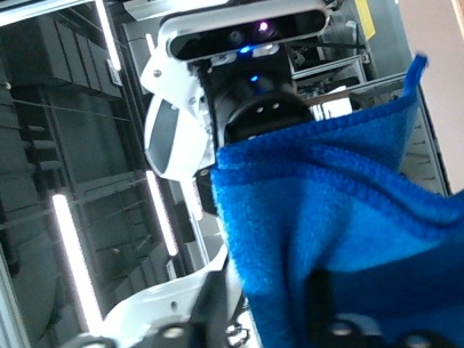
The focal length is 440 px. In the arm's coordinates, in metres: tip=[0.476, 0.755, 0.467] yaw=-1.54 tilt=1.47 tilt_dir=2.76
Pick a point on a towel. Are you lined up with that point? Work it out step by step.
Towel: at (313, 195)
Going straight down, the gripper lands: right of the picture
Gap right in the picture: about -0.026 m
Gap up in the picture: about 0.035 m
Picture right, in the arm's axes = (cos(yaw), sin(yaw)) = (cos(-1.54), sin(-1.54)) = (0.031, -1.000)
Picture up, in the arm's axes = (-sin(yaw), cos(yaw)) = (1.000, 0.031)
Move = gap right * picture right + gap up * picture up = -0.026 * (0.031, -1.000) + 0.035 * (1.000, 0.031) = (0.034, 0.027) m
New position = tip + move = (0.476, 0.755) + (0.034, 0.027) = (0.510, 0.782) m
Distance to move = sqrt(0.034^2 + 0.027^2) = 0.043 m
Lined up (within 0.02 m)? 0.043 >= 0.02, so no
